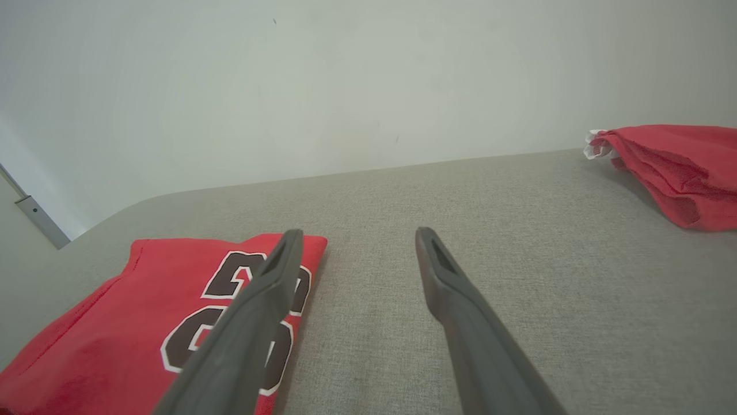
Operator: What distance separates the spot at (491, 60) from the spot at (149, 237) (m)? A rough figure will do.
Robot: roughly 0.60 metres
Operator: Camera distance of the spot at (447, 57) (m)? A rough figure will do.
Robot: Depth: 0.50 metres.
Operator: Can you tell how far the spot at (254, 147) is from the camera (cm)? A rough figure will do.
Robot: Close to 65 centimetres.
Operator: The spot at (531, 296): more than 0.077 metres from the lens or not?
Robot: Yep
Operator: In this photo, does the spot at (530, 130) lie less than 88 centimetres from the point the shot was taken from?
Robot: Yep
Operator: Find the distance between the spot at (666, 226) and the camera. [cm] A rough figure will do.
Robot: That's 22 centimetres.
